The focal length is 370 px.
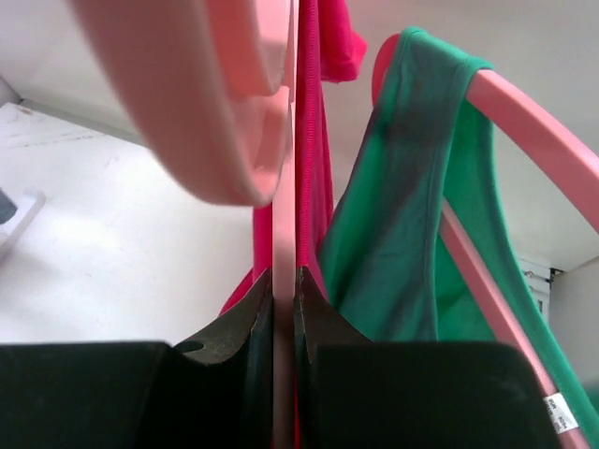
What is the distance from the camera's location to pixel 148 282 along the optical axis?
61.5cm

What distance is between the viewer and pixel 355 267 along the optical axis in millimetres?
346

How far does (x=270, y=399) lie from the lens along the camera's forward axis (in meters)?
0.108

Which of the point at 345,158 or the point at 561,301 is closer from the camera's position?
the point at 345,158

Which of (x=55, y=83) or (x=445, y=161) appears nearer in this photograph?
(x=445, y=161)

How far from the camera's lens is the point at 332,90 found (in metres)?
0.503

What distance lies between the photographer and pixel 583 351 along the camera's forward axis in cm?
60.5

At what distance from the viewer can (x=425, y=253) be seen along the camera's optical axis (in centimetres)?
24.1

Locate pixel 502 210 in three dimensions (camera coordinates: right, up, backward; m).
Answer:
(0.106, 0.009, -0.193)

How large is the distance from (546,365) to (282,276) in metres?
0.156

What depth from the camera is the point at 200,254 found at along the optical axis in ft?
2.110

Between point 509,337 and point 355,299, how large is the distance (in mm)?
173

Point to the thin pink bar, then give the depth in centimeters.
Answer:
(284, 207), 12.3 centimeters

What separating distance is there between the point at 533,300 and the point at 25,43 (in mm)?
843

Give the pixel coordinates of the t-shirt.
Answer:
(317,140)

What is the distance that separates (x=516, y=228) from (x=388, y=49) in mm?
543

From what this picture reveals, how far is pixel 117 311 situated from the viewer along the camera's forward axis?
59.0 cm

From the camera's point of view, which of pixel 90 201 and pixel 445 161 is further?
pixel 90 201

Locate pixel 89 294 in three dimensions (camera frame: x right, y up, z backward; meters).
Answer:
(-0.347, -0.110, -0.600)
